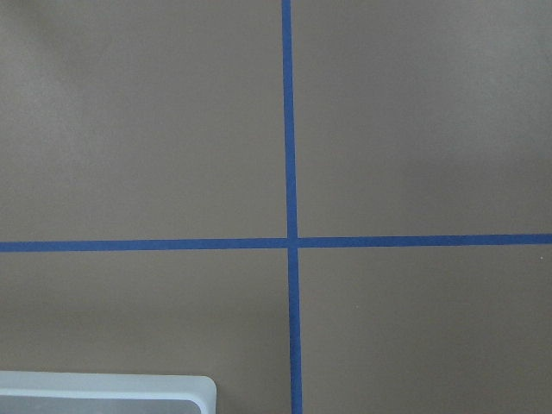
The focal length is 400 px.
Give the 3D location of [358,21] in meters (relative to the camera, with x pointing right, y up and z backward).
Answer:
(0.088, 0.203, -0.433)

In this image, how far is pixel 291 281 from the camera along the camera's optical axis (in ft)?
1.25

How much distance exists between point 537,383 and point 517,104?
27.2cm

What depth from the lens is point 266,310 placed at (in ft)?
1.23

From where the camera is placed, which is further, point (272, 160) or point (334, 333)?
point (272, 160)

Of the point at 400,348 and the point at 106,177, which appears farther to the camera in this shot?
the point at 106,177

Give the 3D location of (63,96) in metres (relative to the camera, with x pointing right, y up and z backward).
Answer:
(-0.222, 0.118, -0.417)

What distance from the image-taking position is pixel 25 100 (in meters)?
0.42

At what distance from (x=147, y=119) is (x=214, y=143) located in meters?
0.07

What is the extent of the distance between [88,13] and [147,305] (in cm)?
32.1

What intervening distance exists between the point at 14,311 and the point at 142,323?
12.3 centimetres

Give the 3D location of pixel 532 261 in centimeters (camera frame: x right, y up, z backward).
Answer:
(24.5, -5.0, -38.3)

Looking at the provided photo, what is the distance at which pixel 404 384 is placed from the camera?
363mm

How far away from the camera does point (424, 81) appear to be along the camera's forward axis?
41.9 centimetres

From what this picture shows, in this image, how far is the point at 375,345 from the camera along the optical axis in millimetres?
369

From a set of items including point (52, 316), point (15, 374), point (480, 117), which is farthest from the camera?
point (480, 117)

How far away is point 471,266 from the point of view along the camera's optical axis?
1.256ft

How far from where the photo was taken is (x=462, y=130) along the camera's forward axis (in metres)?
0.41

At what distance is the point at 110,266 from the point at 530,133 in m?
0.44

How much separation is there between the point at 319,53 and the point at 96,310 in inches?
13.46

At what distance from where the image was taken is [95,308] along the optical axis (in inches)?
14.82

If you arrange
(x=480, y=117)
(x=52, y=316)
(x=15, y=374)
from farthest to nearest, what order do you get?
(x=480, y=117) → (x=52, y=316) → (x=15, y=374)
